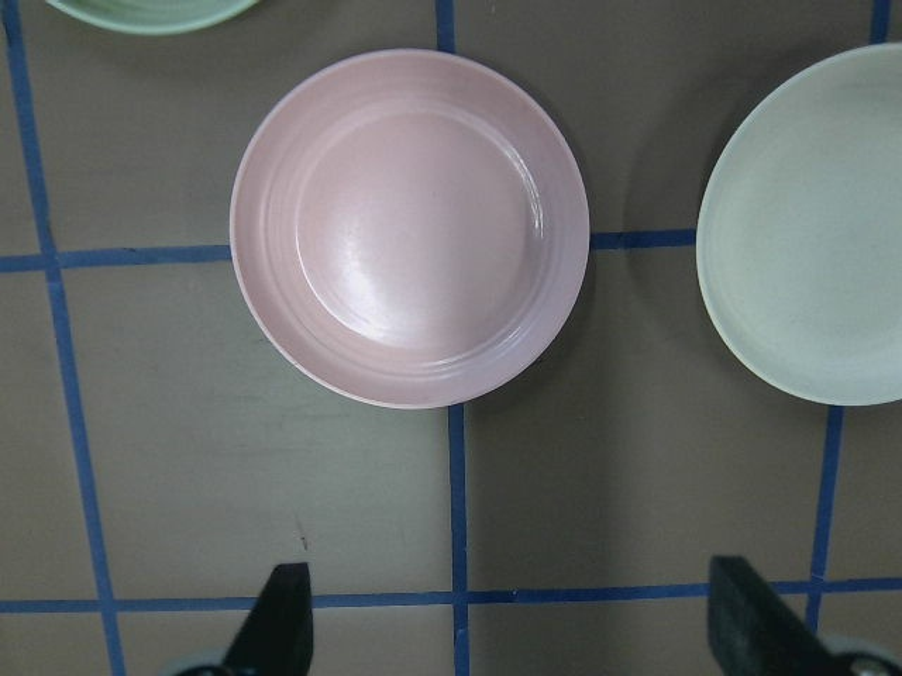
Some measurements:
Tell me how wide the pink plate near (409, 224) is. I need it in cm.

About 20.2 cm

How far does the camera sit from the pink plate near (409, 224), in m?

About 0.387 m

